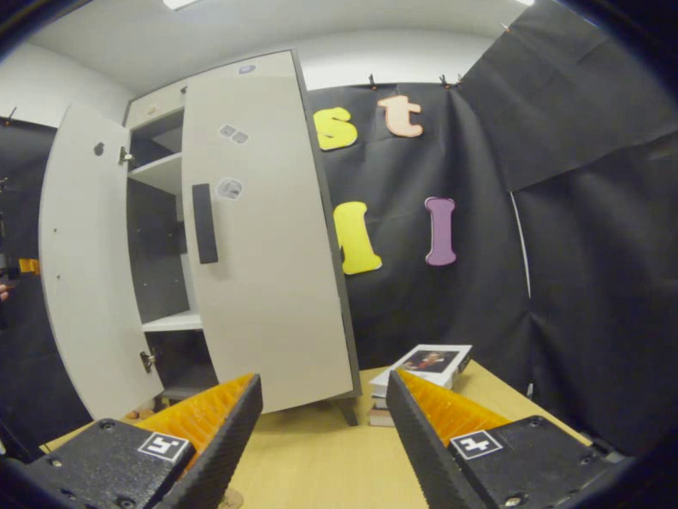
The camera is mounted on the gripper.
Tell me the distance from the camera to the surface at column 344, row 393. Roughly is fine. 503 millimeters
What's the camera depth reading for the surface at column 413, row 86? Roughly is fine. 1118 millimeters
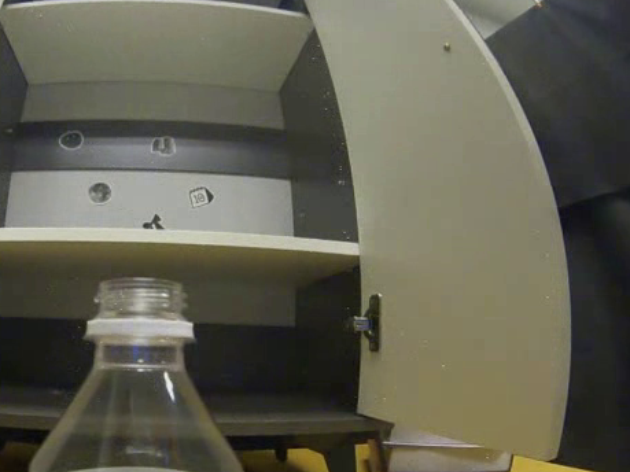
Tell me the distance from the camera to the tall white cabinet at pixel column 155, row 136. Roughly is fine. 689 millimeters
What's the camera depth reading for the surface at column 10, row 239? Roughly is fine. 330 millimeters
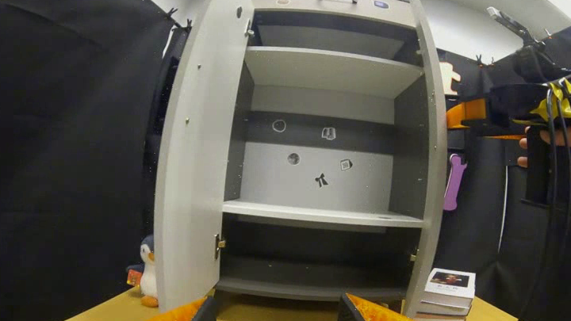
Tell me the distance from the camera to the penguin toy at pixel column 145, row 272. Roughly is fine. 542 millimeters
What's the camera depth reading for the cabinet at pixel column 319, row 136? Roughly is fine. 768 millimeters
